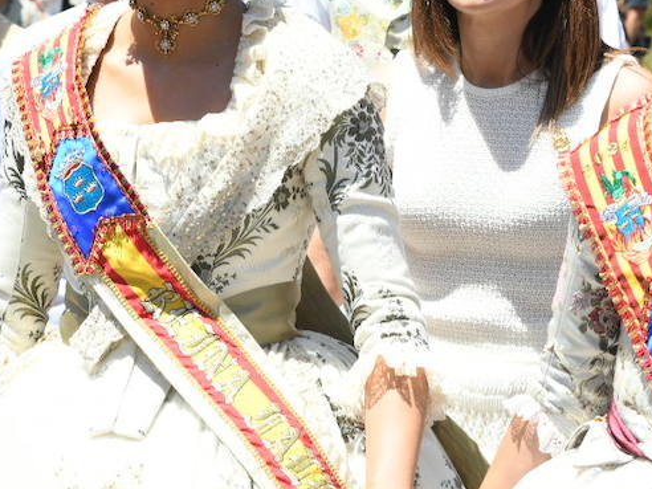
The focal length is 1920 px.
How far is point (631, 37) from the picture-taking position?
45.6 feet

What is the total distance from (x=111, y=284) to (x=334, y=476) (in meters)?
0.49

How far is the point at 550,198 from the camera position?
142 inches

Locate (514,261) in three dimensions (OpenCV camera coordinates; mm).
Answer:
(357, 34, 3630)

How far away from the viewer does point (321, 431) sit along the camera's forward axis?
3.13 metres

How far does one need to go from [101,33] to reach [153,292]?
51cm

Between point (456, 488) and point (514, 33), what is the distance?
0.95 m

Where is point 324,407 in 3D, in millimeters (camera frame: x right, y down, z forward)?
(-2, 265, 3175)

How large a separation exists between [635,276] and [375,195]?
591mm

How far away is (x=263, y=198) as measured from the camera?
3189mm

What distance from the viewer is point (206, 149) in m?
3.18

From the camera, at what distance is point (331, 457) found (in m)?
3.11

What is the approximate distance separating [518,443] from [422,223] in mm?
841

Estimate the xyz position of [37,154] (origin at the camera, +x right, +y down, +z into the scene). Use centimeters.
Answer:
(-48, -15, 328)

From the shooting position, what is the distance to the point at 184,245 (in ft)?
10.5

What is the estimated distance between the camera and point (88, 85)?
3327 mm

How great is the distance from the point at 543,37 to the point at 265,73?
2.43 ft

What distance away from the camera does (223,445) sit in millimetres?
3096
